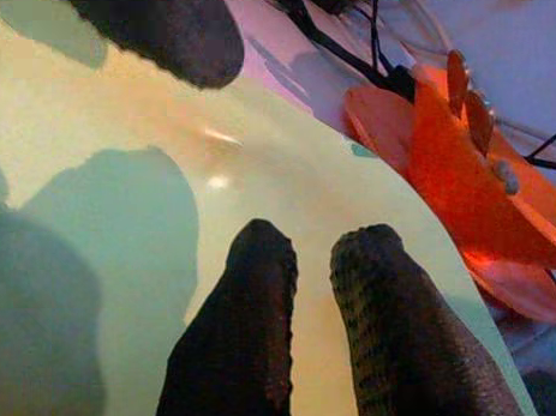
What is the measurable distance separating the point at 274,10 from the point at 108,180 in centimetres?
32.9

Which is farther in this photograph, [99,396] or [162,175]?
[162,175]

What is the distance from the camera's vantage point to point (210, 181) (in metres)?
0.18

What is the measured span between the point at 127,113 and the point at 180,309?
0.221 feet

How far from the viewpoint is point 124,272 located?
4.74 inches

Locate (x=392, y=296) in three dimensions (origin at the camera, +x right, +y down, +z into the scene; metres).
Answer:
(0.018, 0.014, 0.074)

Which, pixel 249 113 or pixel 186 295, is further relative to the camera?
pixel 249 113

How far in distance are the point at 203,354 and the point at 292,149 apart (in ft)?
0.54

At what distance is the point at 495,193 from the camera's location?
0.25m

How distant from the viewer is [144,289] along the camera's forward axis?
0.12 metres

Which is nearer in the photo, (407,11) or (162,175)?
(162,175)

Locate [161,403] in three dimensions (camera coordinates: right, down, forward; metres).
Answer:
(-0.015, 0.026, 0.063)

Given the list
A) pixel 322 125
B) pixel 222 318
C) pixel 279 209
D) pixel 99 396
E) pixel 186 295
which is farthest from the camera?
pixel 322 125

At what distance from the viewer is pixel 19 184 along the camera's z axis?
0.11 meters

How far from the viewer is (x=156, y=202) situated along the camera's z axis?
14.9cm

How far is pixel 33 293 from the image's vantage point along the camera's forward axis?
0.10 meters

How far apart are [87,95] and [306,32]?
1.088ft

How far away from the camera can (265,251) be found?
0.09 m

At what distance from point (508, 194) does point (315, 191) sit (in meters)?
0.10

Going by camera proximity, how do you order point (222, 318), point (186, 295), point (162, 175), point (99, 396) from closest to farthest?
point (222, 318), point (99, 396), point (186, 295), point (162, 175)

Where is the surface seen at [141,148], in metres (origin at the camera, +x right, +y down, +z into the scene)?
(-0.044, -0.019, 0.156)

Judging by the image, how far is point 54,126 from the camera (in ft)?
0.41

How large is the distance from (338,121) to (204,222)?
189 millimetres
